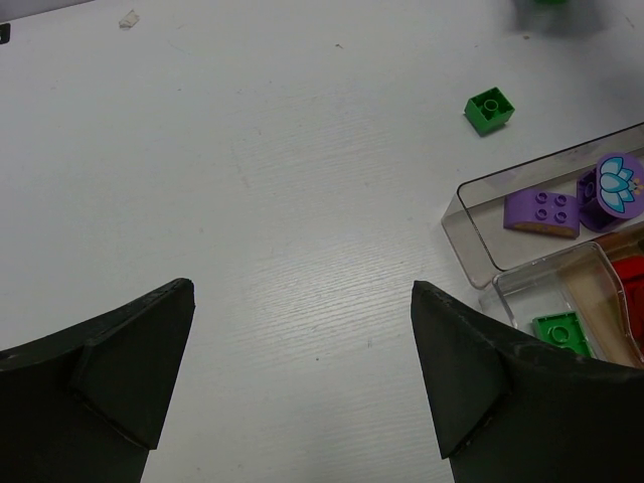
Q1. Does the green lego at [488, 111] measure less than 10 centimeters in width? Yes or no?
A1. yes

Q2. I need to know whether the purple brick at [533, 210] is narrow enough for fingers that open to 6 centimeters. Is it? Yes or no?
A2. yes

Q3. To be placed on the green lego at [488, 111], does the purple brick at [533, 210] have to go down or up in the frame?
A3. up

